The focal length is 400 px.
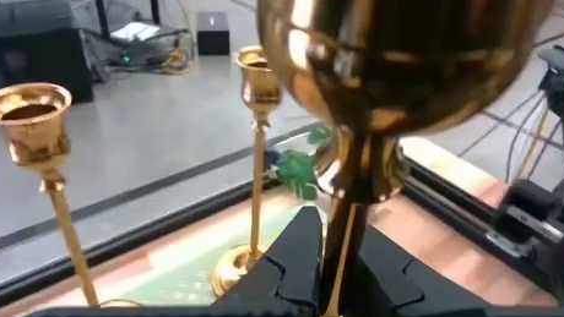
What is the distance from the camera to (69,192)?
1.956 meters

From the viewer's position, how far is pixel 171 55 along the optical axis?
3280 millimetres

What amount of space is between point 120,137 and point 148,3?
1922mm

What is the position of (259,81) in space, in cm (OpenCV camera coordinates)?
(-1.2, -4.2, 21.9)

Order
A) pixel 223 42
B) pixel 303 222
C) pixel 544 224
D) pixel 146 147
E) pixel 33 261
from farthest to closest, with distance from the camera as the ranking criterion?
1. pixel 223 42
2. pixel 146 147
3. pixel 33 261
4. pixel 544 224
5. pixel 303 222

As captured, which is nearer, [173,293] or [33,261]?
[173,293]

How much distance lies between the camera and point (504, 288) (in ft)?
1.704

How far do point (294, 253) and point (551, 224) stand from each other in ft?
1.215

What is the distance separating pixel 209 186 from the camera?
2.031m

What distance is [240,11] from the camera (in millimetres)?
4268

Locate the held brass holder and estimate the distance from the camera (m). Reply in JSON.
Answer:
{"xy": [410, 29], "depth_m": 0.052}

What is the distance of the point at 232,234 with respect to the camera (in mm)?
574

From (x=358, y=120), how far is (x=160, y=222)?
1.805 feet

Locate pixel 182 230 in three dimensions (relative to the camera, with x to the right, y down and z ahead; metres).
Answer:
(-0.143, 0.104, 0.573)

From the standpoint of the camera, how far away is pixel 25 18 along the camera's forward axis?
2.367m

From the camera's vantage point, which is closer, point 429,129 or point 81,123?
point 429,129

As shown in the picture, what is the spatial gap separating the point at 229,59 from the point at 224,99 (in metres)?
0.770

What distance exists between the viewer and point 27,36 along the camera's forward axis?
2256mm
